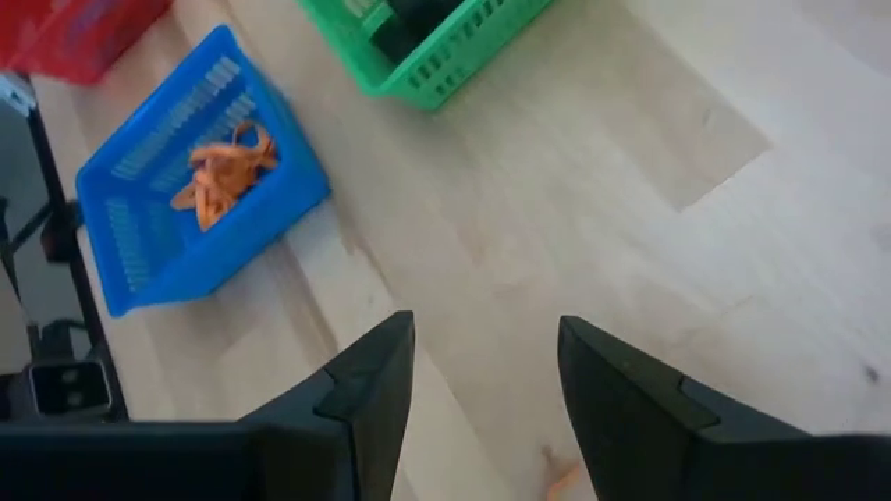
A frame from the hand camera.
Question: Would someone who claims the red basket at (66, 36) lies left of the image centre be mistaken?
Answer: No

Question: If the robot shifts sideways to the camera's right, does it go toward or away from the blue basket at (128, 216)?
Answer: Away from

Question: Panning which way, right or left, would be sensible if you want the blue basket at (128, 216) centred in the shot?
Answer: Left

